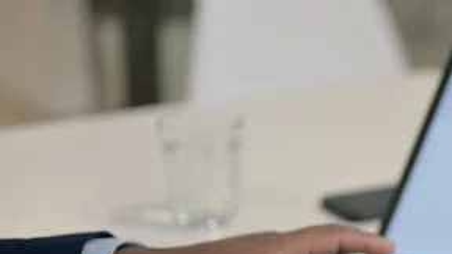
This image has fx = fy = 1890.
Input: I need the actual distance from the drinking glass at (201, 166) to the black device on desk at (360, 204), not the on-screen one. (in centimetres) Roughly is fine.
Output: 13 cm
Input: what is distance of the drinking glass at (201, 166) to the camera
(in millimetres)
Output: 1497 mm
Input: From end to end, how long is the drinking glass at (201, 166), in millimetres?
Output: 91 mm
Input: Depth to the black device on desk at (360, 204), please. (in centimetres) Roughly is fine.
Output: 151 cm
